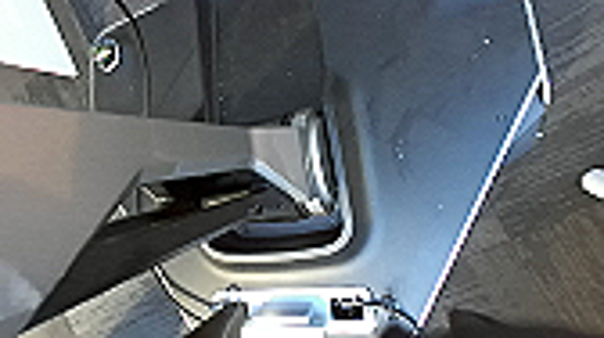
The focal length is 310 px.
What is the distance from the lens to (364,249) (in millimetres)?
386

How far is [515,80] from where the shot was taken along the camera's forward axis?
0.326 m

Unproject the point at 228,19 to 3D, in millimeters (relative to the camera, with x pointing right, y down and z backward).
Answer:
(-105, -245, -505)

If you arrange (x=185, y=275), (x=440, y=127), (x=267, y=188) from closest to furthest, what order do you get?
(x=267, y=188) < (x=440, y=127) < (x=185, y=275)

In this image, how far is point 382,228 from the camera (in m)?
0.379

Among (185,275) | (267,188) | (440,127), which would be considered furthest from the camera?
(185,275)

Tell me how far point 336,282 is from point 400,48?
29.7 centimetres

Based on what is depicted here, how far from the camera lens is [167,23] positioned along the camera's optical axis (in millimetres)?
517

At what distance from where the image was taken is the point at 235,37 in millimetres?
497

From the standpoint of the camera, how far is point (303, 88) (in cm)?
44.5

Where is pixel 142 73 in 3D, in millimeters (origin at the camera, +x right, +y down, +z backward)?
(-253, -164, -523)

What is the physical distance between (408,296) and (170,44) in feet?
1.674

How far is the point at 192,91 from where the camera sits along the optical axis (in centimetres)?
49.9

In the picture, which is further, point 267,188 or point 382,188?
point 382,188

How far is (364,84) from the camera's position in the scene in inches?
15.35

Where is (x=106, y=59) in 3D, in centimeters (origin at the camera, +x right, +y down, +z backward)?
(-32.3, -19.4, -53.8)

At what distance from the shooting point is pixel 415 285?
365 mm

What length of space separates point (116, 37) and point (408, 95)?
0.490 m

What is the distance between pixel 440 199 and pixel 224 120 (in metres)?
0.327

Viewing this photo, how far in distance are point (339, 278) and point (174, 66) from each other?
0.413m

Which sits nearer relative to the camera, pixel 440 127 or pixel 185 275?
pixel 440 127

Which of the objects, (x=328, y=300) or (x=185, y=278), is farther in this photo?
(x=185, y=278)

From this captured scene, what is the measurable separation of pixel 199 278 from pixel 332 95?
327mm
